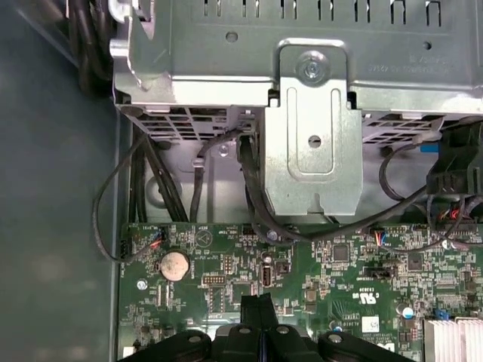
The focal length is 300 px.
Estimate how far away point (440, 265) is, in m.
0.228
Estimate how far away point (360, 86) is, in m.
0.149
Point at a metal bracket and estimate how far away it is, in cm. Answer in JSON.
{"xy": [312, 132], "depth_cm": 14.5}
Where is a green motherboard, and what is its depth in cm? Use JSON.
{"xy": [344, 284], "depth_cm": 22.3}
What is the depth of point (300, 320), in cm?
21.9
